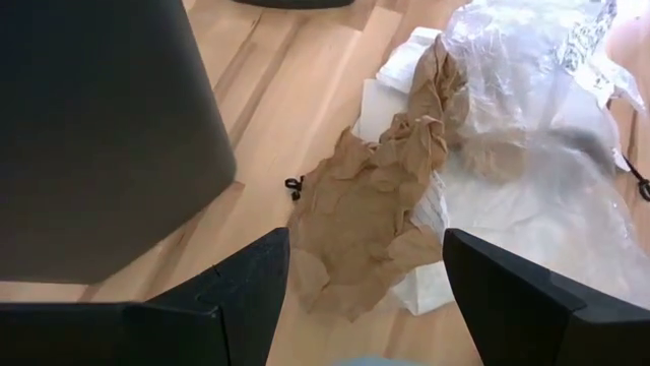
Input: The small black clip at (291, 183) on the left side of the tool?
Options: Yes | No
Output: Yes
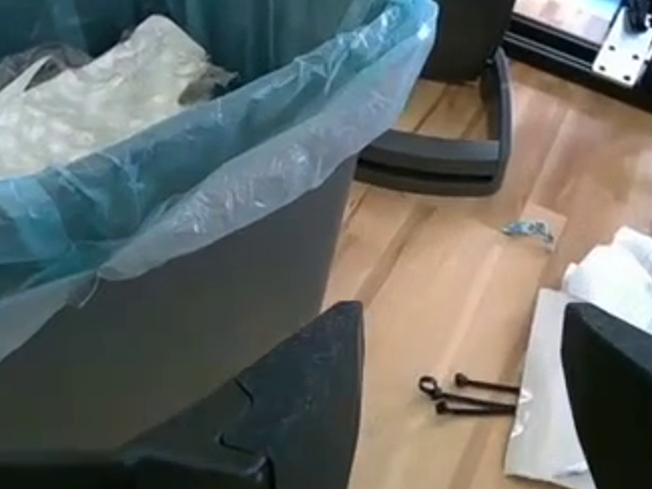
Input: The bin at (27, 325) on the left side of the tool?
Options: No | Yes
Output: Yes
